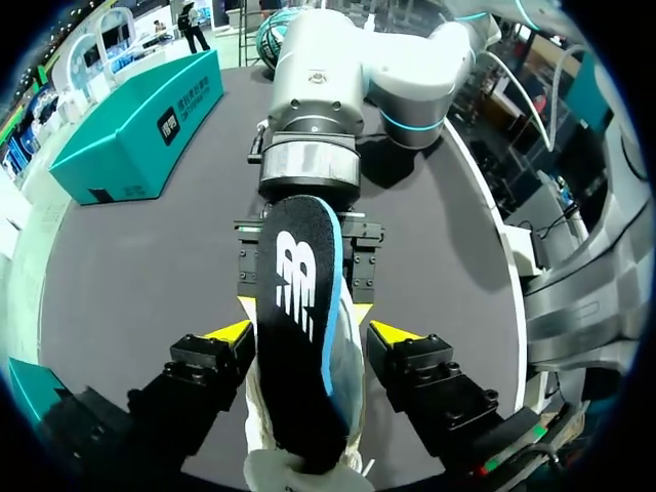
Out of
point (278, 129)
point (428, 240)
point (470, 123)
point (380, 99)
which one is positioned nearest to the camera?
point (278, 129)

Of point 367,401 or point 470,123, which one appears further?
point 470,123

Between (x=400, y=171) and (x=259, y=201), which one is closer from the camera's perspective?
(x=259, y=201)

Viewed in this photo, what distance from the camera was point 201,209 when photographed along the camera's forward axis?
0.902ft

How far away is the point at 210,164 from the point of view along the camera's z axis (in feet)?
1.03

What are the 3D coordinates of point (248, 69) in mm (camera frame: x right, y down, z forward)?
(-245, -599, 526)

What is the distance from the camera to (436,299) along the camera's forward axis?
0.25 m

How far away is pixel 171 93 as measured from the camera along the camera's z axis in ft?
0.76

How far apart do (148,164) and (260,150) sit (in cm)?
20.4

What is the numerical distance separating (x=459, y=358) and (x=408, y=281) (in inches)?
5.26

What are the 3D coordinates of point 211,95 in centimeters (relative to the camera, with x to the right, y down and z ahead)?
(-25.5, -34.9, 37.0)

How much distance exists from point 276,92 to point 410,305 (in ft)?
0.91

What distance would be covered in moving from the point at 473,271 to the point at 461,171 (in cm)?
23.3

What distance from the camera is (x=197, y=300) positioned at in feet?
0.73

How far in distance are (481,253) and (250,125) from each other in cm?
48.2

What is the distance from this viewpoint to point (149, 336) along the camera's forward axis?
0.19m

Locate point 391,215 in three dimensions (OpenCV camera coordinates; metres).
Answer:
(0.101, -0.042, 0.298)

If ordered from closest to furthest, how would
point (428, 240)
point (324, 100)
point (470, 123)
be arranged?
point (324, 100) < point (428, 240) < point (470, 123)

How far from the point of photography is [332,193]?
0.12 m

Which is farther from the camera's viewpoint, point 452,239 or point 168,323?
point 452,239

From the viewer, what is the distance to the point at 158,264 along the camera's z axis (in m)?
0.23

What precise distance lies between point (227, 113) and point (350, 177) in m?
0.43

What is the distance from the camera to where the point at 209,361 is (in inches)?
2.60
